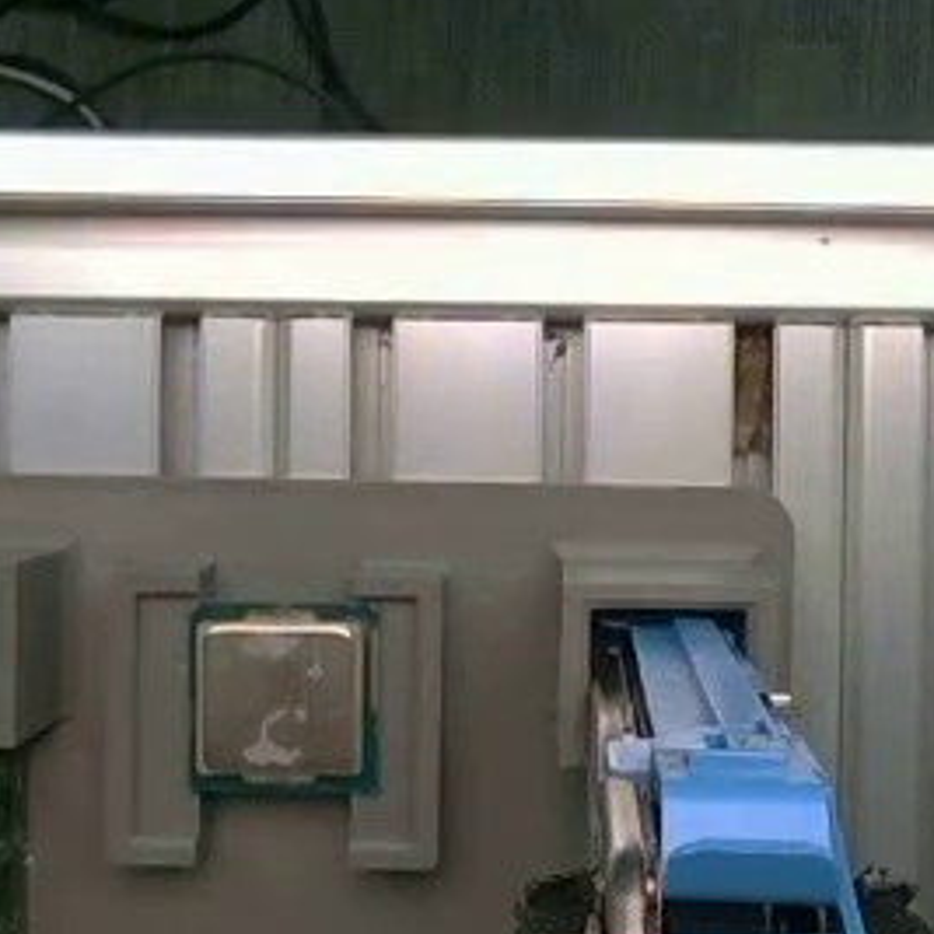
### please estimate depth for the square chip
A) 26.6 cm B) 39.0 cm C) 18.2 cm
A

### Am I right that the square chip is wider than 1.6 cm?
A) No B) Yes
B

